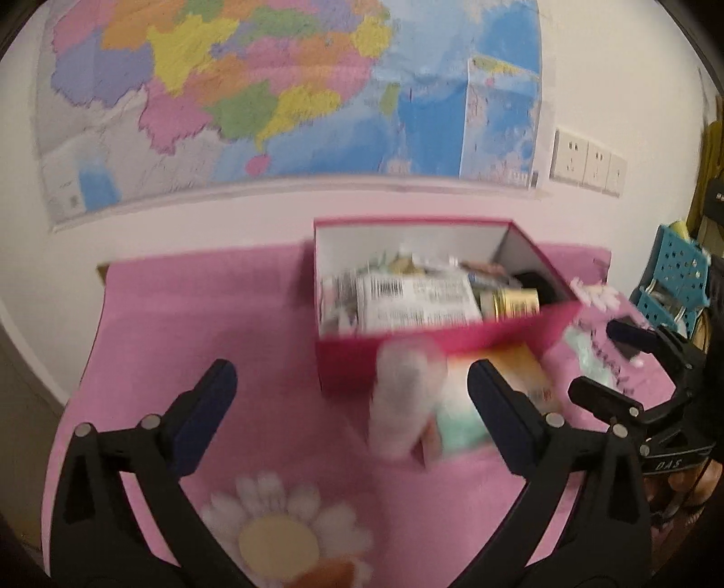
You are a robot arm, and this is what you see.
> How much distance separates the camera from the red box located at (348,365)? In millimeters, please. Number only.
217
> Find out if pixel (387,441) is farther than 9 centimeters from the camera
yes
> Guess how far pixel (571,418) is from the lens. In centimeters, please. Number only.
20.6
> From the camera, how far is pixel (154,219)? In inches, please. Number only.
13.0
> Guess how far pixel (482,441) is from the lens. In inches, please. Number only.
6.5
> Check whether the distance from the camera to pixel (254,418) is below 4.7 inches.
no
